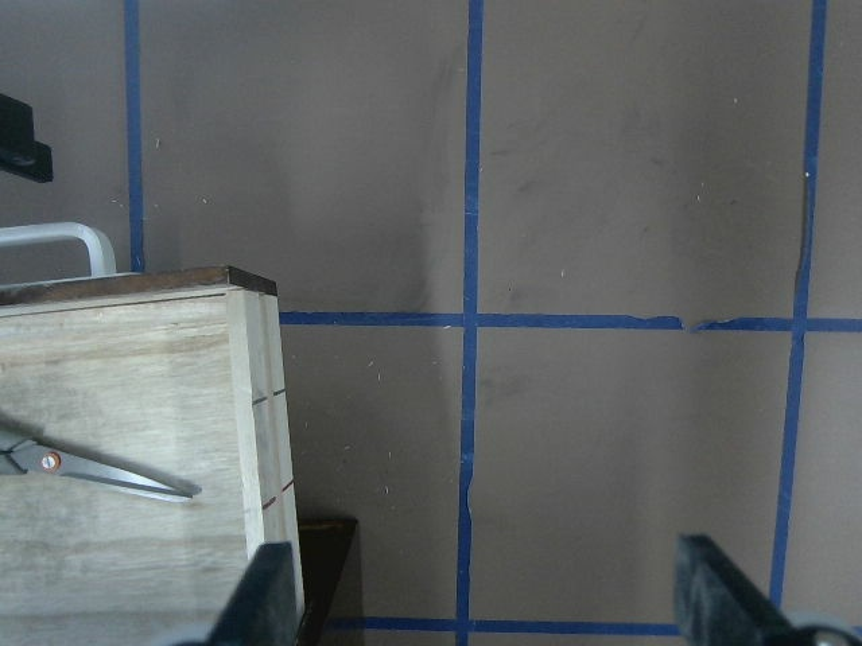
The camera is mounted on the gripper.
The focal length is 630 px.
In the picture from the camera on the wrist, what's the up/down difference between the white bar handle and the gripper's direction line?
1) 8.9 cm down
2) 8.9 cm up
2

What is the depth gap between the gripper fingertips and the white bar handle, along the approach direction only?
1) 8.8 cm
2) 12.4 cm
3) 17.5 cm
3

Does the white bar handle appear on the right-hand side relative to the gripper?
1) Yes
2) No
2

